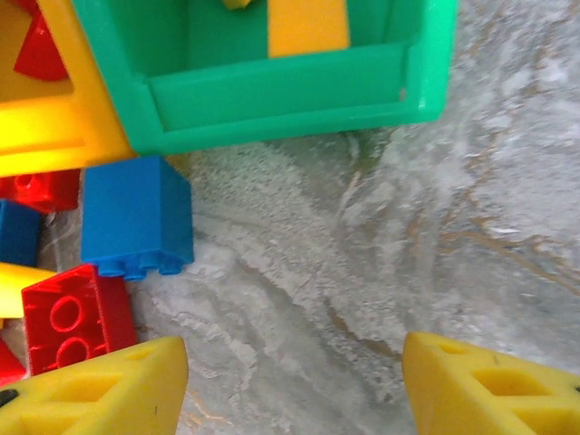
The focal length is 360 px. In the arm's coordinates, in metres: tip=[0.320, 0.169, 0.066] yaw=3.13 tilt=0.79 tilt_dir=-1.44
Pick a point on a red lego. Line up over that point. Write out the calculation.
Red lego: at (77, 312)
Where the gripper would land: (312, 348)
Error right in the image: about -0.090 m
Error up in the image: about 0.015 m
Image right, in the arm's axes = (cos(yaw), sin(yaw)) = (cos(3.13), sin(3.13)) = (-1.000, 0.012)
Image up, in the arm's axes = (-sin(yaw), cos(yaw)) = (-0.012, -1.000)
Move = error right * image right + error up * image up = -0.090 * (-1.000, 0.012) + 0.015 * (-0.012, -1.000) = (0.090, -0.016) m
New position = tip + move = (0.320, 0.169) + (0.090, -0.016) = (0.410, 0.153) m
Length of the move = sqrt(0.090^2 + (-0.016)^2) = 0.091 m
Already lined up (within 0.02 m)? 0.091 >= 0.02, so no
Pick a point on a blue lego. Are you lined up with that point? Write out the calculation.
Blue lego: at (138, 217)
Where the gripper would land: (312, 348)
Error right in the image: about -0.061 m
Error up in the image: about 0.046 m
Image right, in the arm's axes = (cos(yaw), sin(yaw)) = (cos(3.13), sin(3.13)) = (-1.000, 0.012)
Image up, in the arm's axes = (-sin(yaw), cos(yaw)) = (-0.012, -1.000)
Move = error right * image right + error up * image up = -0.061 * (-1.000, 0.012) + 0.046 * (-0.012, -1.000) = (0.060, -0.047) m
New position = tip + move = (0.320, 0.169) + (0.060, -0.047) = (0.380, 0.122) m
Length of the move = sqrt(0.060^2 + (-0.047)^2) = 0.076 m
Lined up (within 0.02 m)? 0.076 >= 0.02, so no
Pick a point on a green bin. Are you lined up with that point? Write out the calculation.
Green bin: at (192, 79)
Where the gripper would land: (312, 348)
Error right in the image: about -0.035 m
Error up in the image: about 0.092 m
Image right, in the arm's axes = (cos(yaw), sin(yaw)) = (cos(3.13), sin(3.13)) = (-1.000, 0.012)
Image up, in the arm's axes = (-sin(yaw), cos(yaw)) = (-0.012, -1.000)
Move = error right * image right + error up * image up = -0.035 * (-1.000, 0.012) + 0.092 * (-0.012, -1.000) = (0.034, -0.092) m
New position = tip + move = (0.320, 0.169) + (0.034, -0.092) = (0.354, 0.077) m
Length of the move = sqrt(0.034^2 + (-0.092)^2) = 0.098 m
Lined up (within 0.02 m)? 0.098 >= 0.02, so no
